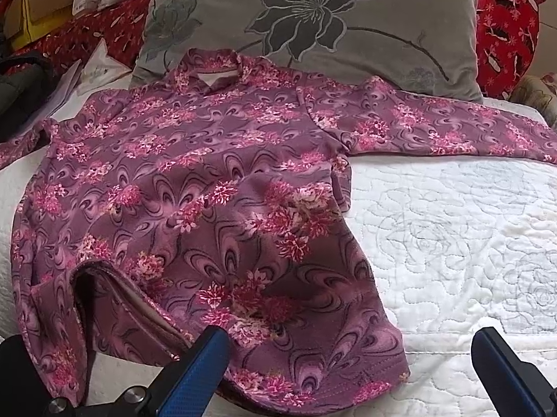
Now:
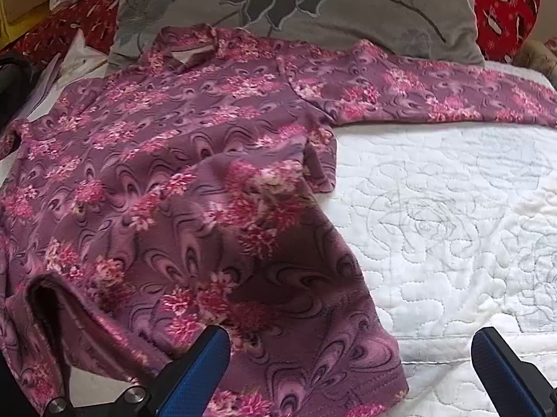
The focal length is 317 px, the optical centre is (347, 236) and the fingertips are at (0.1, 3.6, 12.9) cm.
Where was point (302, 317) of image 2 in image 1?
[323, 311]
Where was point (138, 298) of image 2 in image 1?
[174, 291]
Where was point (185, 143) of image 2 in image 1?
[218, 161]
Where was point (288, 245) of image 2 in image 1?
[317, 250]
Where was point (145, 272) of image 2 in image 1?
[183, 270]
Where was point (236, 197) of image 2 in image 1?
[274, 210]
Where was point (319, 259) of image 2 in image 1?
[341, 263]
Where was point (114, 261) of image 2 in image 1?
[155, 257]
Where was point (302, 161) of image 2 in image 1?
[331, 184]
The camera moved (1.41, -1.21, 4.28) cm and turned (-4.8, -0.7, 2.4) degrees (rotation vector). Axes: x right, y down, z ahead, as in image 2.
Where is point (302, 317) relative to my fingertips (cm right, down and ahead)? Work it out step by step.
Same point in image 1: (323, 311)
Lens distortion: small
Without the rotation = (323, 311) rotated by (4.8, 0.7, -2.4) degrees = (330, 284)
Disparity in y = 284 - 317 = -33 px
Pixels from centre = 284 - 236 = 48 px
Depth = (focal length × move down - pixels from centre × move ahead) / disparity = (317 × (-1.21) - 48 × 4.28) / (-33) = (-383.57 - 205.44) / (-33) = -589.01 / (-33) = 17.8 cm
Right of the camera ≈ -2.6 cm
Down from the camera ≈ 4.7 cm
From the fingertips = (right, down, depth) - fingertips = (-2.6, 4.7, 17.8) - (0.1, 3.6, 12.9) = (-2.7, 1.1, 4.9) cm
Between the fingers? no
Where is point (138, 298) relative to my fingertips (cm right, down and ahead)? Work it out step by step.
Same point in image 1: (174, 291)
Lens distortion: too large to triangulate
Depth by eye ≈ 18.3 cm
Right of the camera ≈ -14.7 cm
Down from the camera ≈ 4.3 cm
From the fingertips = (right, down, depth) - fingertips = (-14.7, 4.3, 18.3) - (0.1, 3.6, 12.9) = (-14.8, 0.7, 5.4) cm
Between the fingers? no
